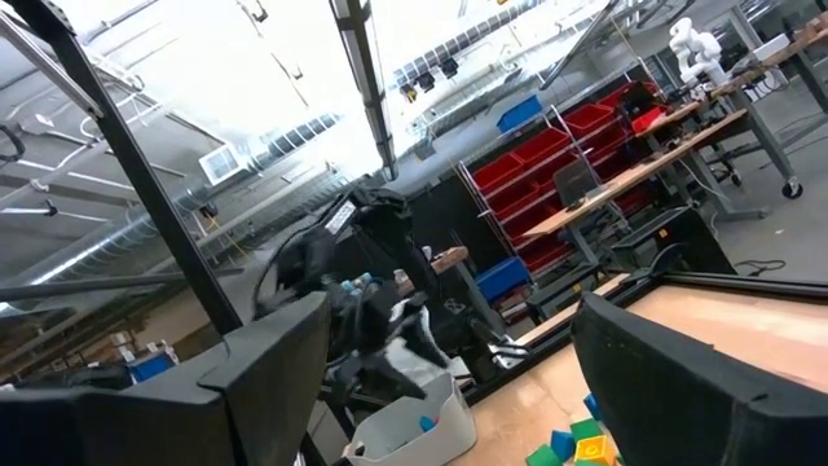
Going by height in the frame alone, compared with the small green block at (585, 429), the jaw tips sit higher.
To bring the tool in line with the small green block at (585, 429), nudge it right.
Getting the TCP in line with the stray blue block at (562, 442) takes 15.2 cm right and 32.5 cm down.
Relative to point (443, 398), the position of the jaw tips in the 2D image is higher.
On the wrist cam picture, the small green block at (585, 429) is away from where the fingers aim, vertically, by 31.3 cm down.
